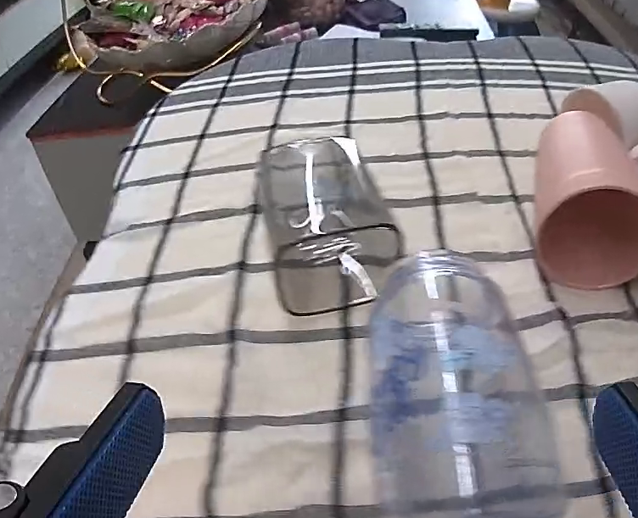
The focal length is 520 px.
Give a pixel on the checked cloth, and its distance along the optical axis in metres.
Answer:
(232, 342), 0.273 metres

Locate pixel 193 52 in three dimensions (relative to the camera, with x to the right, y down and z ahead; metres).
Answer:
(-0.164, -0.256, 0.608)

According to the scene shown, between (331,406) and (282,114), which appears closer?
(331,406)

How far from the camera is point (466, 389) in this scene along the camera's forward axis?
167 millimetres

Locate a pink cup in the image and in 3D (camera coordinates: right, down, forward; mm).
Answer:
(593, 207), at (154, -29, 264)

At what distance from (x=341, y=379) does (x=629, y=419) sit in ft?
0.574

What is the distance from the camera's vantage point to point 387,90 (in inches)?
17.64

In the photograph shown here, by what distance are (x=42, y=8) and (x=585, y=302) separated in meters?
2.149

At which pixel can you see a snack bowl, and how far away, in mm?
(173, 20), 646 mm

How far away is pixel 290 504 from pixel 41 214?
1247 mm

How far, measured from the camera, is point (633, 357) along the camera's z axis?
235 millimetres

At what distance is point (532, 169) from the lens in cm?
35.4

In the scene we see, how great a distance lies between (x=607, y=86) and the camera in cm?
31.0

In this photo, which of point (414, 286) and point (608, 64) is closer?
point (414, 286)

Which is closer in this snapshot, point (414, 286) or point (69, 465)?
point (69, 465)

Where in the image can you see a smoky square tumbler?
[321, 224]

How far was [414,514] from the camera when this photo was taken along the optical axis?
0.500 feet

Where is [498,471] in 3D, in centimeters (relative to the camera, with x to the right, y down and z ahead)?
(5.5, 6.8, 14.7)

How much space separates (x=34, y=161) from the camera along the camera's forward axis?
1.415 meters

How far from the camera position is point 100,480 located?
0.081 metres

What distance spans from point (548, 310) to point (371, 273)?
0.333 feet
